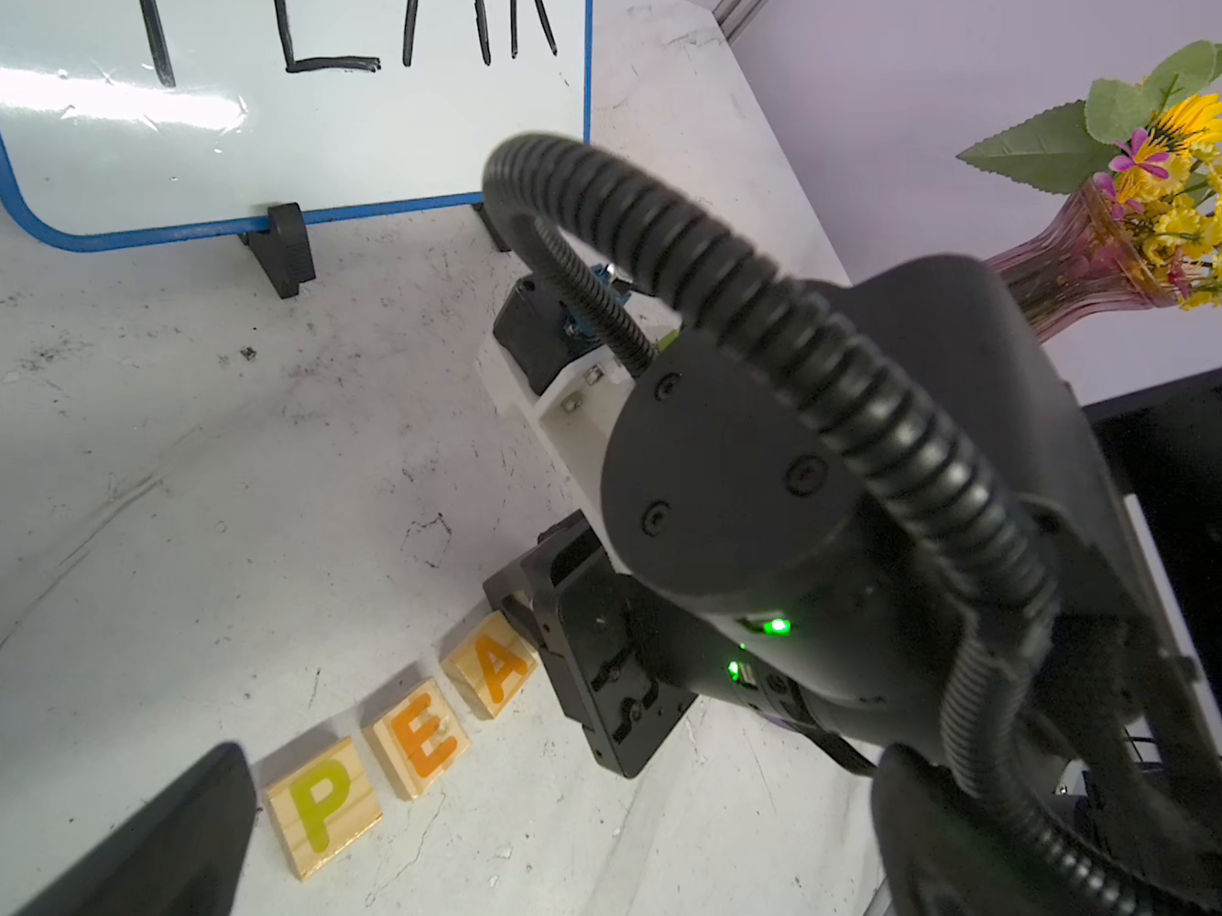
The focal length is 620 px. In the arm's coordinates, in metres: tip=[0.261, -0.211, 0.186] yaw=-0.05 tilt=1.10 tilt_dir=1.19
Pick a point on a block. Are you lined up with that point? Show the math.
Block: pixel (325, 801)
Where the gripper would land if lowered straight down: (318, 802)
Offset right in the picture ~ 0.002 m
Offset up in the picture ~ 0.000 m
Picture right, in the arm's axes = (cos(yaw), sin(yaw)) = (cos(-0.05), sin(-0.05)) = (0.999, -0.050)
Picture up, in the arm's axes = (-sin(yaw), cos(yaw)) = (0.050, 0.999)
Move = offset right * picture right + offset up * picture up = 0.002 * (0.999, -0.050) + 0.000 * (0.050, 0.999) = (0.002, 0.000) m
Target = tip + move = (0.261, -0.211) + (0.002, 0.000) = (0.263, -0.211) m
Length of the move = sqrt(0.002**2 + 0.000**2) = 0.002 m
Lined up (within 0.02 m)? 0.002 < 0.02, so yes
